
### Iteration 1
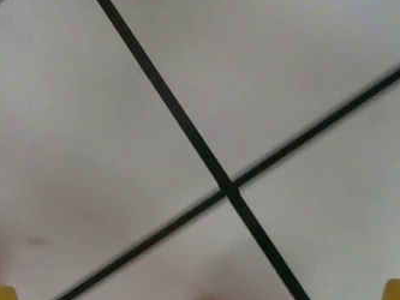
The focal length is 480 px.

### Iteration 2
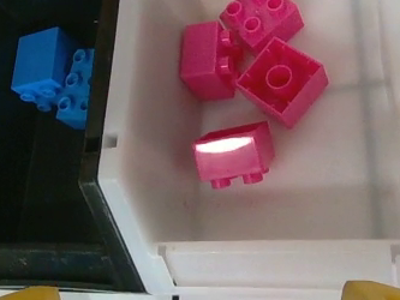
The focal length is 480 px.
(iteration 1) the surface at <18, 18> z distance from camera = 159mm.
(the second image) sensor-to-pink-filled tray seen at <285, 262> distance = 187mm.

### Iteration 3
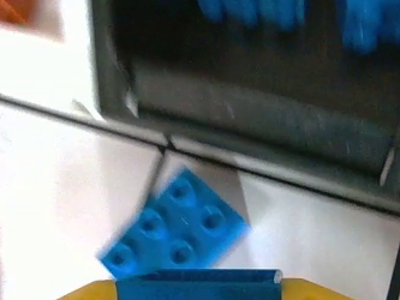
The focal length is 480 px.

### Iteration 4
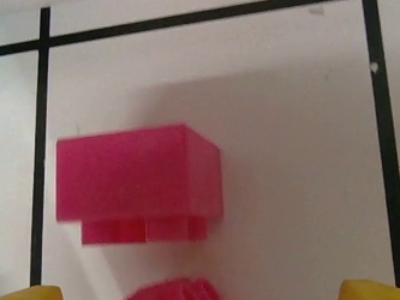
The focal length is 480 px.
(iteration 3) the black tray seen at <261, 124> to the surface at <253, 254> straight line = 55mm.
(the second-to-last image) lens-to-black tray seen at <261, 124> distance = 159mm.
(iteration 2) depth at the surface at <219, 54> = 243mm.
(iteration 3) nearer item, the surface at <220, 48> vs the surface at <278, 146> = The surface at <278, 146>.
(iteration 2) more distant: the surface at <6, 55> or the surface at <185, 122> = The surface at <6, 55>.
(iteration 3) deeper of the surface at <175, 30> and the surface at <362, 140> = The surface at <175, 30>.
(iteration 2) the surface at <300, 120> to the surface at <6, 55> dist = 186mm.
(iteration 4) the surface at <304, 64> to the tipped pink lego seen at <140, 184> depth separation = 26mm.
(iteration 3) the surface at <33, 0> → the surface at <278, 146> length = 153mm.
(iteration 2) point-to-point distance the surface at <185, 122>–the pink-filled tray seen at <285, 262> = 92mm.
